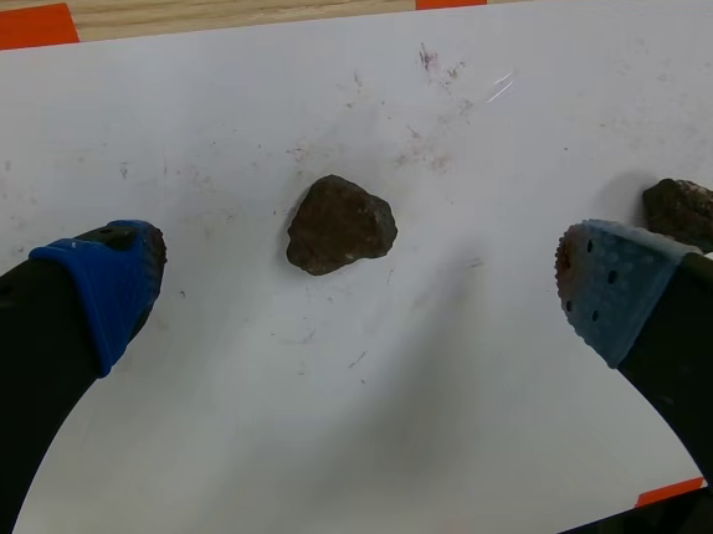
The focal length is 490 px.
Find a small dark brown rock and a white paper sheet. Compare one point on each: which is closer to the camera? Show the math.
Small dark brown rock: at (339, 224), depth ≈ 12.2 cm
White paper sheet: at (291, 435), depth ≈ 15.9 cm
Compare the depths: 12.2 < 15.9
Closer: small dark brown rock
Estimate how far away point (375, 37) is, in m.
0.125
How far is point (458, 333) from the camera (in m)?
0.161
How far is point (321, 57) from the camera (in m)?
0.124
